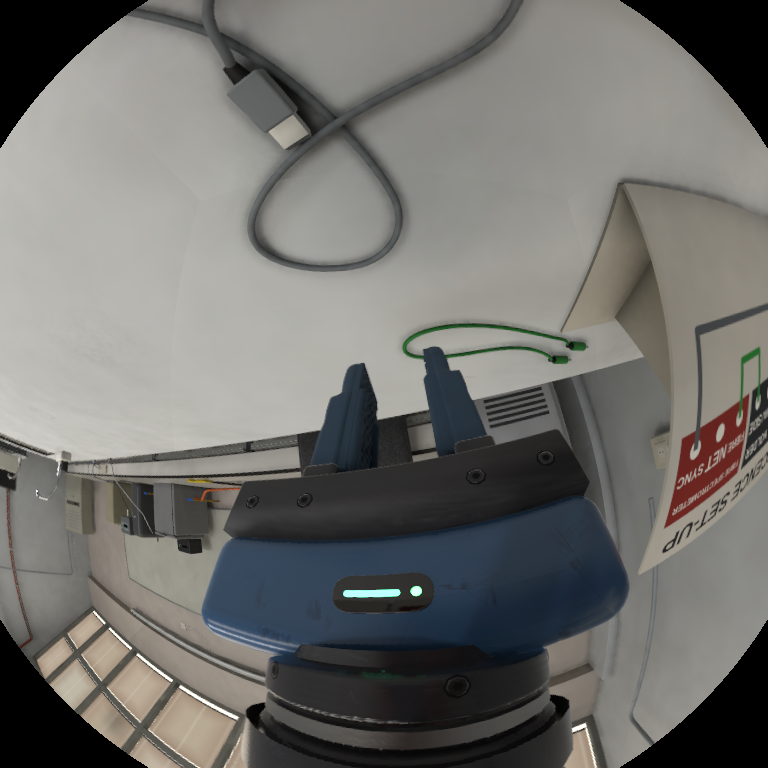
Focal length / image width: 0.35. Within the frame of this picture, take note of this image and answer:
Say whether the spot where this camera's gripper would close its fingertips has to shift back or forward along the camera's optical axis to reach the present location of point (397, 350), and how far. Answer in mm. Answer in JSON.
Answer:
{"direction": "forward", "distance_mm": 107}

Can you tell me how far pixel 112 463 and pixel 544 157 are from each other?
3.06 m

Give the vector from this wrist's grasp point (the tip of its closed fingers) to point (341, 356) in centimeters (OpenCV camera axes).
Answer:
(-4.9, -2.2, 10.3)

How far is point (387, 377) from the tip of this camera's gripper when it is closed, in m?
0.16

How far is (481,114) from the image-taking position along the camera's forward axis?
0.07m

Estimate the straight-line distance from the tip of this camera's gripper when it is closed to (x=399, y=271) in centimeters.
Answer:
7.0

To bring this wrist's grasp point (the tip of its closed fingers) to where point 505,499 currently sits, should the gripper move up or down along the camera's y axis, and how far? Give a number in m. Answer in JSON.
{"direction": "down", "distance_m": 0.029}

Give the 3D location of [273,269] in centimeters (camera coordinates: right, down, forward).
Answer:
(-6.7, -7.0, 14.6)

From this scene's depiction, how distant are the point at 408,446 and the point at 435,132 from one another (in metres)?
0.89

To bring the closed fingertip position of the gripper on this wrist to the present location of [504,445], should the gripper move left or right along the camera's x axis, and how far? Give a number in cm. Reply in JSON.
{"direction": "right", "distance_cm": 2.2}

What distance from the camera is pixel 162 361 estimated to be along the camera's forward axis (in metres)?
0.20

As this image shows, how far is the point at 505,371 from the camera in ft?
1.14

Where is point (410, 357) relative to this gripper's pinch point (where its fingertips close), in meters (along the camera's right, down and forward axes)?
(0.019, -0.023, 0.124)

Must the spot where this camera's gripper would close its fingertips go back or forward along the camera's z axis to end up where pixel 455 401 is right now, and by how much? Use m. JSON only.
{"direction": "back", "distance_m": 0.056}

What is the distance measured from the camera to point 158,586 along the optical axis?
1.66 meters

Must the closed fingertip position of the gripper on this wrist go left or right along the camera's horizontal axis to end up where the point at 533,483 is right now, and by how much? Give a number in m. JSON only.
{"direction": "right", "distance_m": 0.024}

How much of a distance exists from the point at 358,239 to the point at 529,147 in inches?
4.24

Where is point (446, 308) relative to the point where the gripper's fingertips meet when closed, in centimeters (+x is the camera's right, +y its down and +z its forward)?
(4.2, -5.6, 5.4)

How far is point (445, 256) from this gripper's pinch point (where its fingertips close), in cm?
8.3

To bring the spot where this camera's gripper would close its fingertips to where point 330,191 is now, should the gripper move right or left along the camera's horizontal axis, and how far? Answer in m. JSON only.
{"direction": "left", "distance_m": 0.034}
